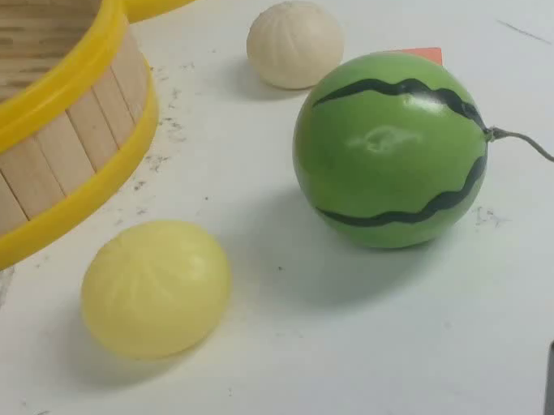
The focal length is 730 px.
(1) Depth to the spot at (49, 283), please. Use metres. Just the number.
Solution: 0.328
(2) Depth to the spot at (502, 296), please. Use metres. Just the number.
Solution: 0.273
(3) Depth to the spot at (273, 250), please. Use metres. Just the number.
Solution: 0.316
